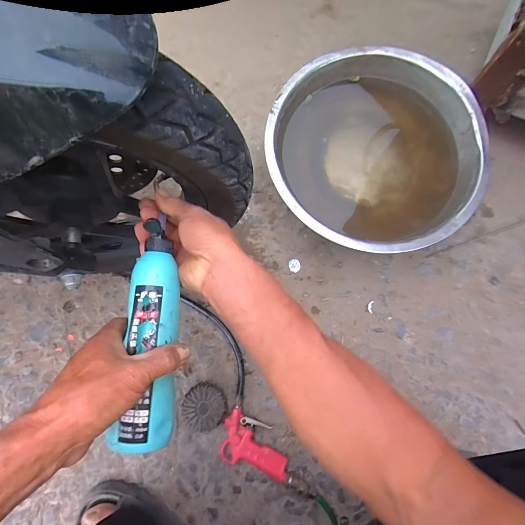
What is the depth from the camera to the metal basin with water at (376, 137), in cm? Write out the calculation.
Opposite edges: (263, 146), (489, 146)
Real size across the line of sight ~ 42.0 cm
Apparent size = 489 - 263 = 226 px
Focal length ~ 310 px
Distance = focal length * real size / apparent size = 310 * 42.0 / 226 = 57.6 cm
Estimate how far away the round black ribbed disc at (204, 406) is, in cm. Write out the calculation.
Opposite edges: (204, 381), (204, 432)
Real size across the line of sight ~ 8.3 cm
Apparent size = 432 - 381 = 51 px
Distance = focal length * real size / apparent size = 310 * 8.3 / 51 = 50.5 cm
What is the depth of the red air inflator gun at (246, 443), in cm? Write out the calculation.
Opposite edges: (224, 419), (285, 482)
Real size across the line of sight ~ 13.9 cm
Apparent size = sqrt((285 - 224)**2 + (482 - 419)**2) = 88 px
Distance = focal length * real size / apparent size = 310 * 13.9 / 88 = 49.0 cm
